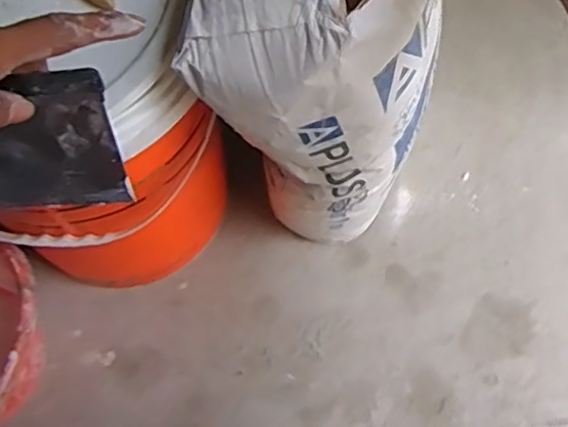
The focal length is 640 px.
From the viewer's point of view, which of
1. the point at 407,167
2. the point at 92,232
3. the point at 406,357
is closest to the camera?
the point at 92,232

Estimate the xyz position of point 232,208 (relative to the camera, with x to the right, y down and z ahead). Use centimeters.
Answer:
(-6.6, -0.8, 84.3)

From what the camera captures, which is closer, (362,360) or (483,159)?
(362,360)

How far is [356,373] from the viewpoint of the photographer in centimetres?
76.8

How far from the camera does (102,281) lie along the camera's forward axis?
2.530ft

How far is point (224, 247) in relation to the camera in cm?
82.9

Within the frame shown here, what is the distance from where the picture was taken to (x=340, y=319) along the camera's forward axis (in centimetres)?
79.0

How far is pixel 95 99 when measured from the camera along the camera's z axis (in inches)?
13.99

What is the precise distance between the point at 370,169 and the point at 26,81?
31.6cm

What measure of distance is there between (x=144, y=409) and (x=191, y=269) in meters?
0.170

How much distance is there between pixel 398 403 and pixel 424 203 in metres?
0.258

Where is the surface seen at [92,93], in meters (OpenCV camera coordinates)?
(-0.106, -0.067, 0.352)

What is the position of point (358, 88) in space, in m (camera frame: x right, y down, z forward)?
(0.055, -0.092, 0.458)

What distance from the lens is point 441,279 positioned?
0.810 meters

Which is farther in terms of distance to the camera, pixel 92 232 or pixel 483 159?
pixel 483 159

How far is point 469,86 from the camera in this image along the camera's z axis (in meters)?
0.911

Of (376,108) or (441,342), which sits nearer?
(376,108)

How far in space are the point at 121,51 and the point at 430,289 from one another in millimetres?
496

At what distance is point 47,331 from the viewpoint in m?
0.790

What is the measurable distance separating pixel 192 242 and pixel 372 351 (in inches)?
10.01

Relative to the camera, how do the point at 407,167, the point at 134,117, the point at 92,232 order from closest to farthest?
the point at 134,117, the point at 92,232, the point at 407,167

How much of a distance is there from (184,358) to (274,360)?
0.106m

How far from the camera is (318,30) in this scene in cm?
40.6
